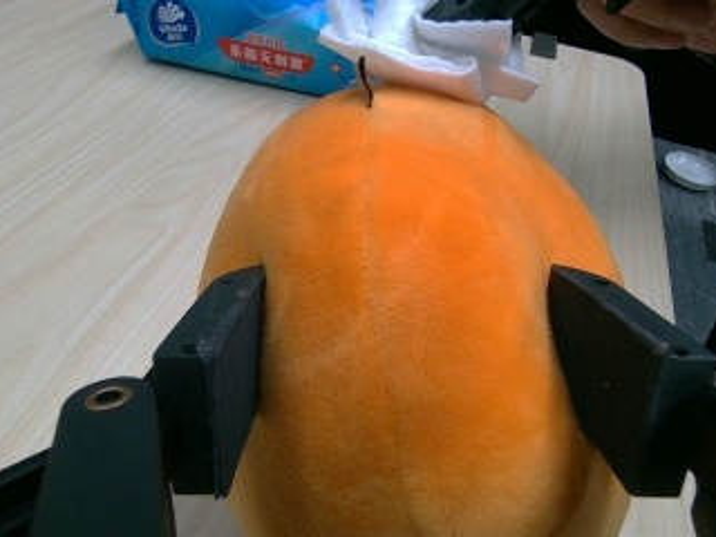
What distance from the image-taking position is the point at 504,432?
0.07m

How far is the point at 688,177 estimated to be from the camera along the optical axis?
1.40m

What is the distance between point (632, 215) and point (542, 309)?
0.22 metres

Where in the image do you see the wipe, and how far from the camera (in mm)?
[428, 45], 117 mm

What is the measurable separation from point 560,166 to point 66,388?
0.27 m

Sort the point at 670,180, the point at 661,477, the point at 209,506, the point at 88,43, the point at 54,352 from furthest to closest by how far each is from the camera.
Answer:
the point at 670,180 → the point at 88,43 → the point at 54,352 → the point at 209,506 → the point at 661,477

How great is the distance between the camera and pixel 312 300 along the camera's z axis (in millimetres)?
78

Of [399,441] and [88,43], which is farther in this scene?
[88,43]

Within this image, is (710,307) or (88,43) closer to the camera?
(88,43)

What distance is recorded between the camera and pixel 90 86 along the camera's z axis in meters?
0.30

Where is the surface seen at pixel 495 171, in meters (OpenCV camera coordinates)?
(0.027, -0.019, 0.096)

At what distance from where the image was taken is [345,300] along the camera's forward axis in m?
0.07

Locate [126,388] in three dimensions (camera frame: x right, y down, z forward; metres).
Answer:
(-0.030, 0.016, 0.064)

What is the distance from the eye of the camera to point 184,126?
0.925 ft

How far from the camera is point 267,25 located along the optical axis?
28.4cm

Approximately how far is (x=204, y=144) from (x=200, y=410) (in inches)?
9.22

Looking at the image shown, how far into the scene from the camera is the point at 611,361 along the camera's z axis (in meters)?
0.07

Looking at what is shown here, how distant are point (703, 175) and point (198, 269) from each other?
1.65 metres
